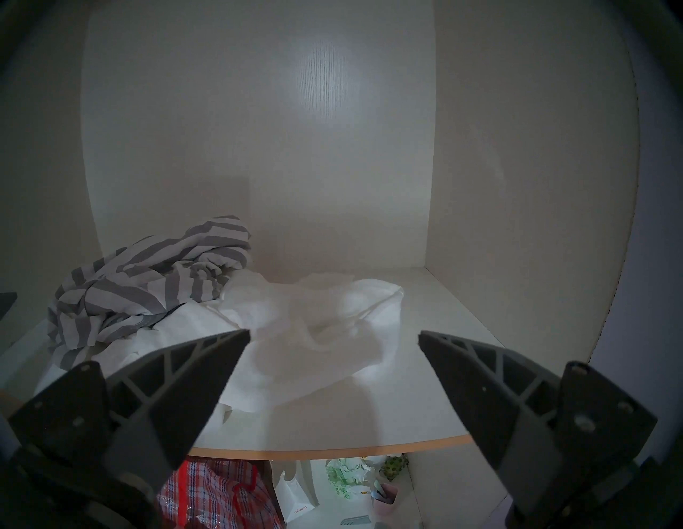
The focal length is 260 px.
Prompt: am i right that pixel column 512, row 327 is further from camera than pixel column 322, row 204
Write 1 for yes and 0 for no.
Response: 0

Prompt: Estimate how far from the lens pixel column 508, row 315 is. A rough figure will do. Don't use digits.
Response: Thirty-eight centimetres.

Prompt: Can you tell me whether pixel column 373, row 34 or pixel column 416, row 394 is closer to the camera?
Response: Pixel column 416, row 394.

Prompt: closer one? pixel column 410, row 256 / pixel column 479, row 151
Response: Pixel column 479, row 151.

